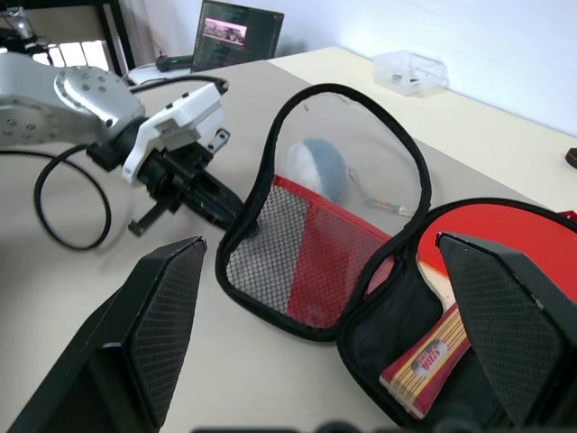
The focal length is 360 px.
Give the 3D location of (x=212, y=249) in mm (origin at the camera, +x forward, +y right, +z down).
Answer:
(319, -64, 29)

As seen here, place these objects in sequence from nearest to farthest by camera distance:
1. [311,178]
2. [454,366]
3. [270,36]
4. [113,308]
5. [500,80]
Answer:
1. [113,308]
2. [454,366]
3. [311,178]
4. [500,80]
5. [270,36]

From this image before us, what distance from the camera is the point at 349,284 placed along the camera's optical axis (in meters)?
0.283

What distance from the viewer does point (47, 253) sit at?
31.8 centimetres

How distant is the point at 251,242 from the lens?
0.299m

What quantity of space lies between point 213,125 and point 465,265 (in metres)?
0.227

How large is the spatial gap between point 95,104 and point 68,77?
30 millimetres

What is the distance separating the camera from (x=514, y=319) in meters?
0.070

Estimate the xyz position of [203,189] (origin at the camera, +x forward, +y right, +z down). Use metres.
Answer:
(0.317, -0.072, -0.024)

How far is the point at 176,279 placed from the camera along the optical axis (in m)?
0.081

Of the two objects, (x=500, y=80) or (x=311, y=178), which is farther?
(x=500, y=80)

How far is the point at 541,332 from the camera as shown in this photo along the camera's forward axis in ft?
0.207

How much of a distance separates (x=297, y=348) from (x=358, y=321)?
48mm

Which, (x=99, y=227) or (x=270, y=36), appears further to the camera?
(x=270, y=36)

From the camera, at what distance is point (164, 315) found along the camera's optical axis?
0.073m

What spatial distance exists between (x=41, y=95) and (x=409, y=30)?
673 mm

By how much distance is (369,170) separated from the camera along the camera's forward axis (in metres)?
0.413

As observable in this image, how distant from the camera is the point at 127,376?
62mm

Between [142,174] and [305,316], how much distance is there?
0.574ft

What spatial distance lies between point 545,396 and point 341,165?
289 millimetres

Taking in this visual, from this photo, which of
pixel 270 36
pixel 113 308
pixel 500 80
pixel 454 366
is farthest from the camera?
pixel 270 36

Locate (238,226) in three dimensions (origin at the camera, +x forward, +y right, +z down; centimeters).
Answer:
(29.1, -3.7, 0.8)

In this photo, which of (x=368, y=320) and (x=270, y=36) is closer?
(x=368, y=320)
